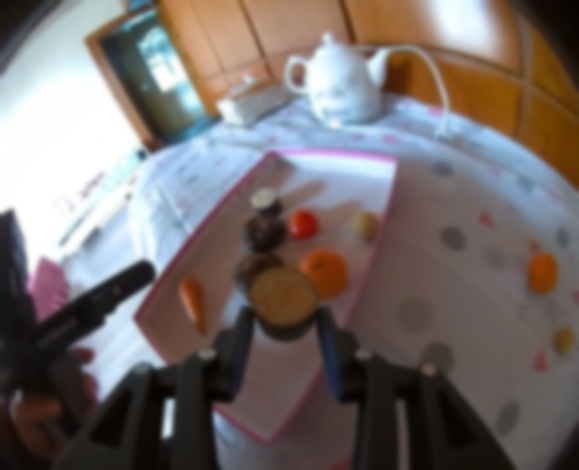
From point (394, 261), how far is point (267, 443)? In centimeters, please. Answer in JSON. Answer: {"result_cm": 17.1}
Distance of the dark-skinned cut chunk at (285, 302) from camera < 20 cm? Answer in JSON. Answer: {"result": true}
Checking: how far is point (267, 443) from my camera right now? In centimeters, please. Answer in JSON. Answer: {"result_cm": 9.8}
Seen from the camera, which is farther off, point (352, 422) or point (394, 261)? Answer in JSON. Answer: {"result": "point (394, 261)"}
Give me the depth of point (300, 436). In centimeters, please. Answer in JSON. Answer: {"result_cm": 11.8}
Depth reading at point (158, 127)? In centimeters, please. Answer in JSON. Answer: {"result_cm": 296.0}
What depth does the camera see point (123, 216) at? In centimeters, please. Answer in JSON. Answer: {"result_cm": 176.9}
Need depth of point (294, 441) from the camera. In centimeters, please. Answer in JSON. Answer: {"result_cm": 11.6}
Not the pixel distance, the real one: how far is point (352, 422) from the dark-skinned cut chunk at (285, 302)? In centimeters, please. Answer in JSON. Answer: {"result_cm": 10.4}
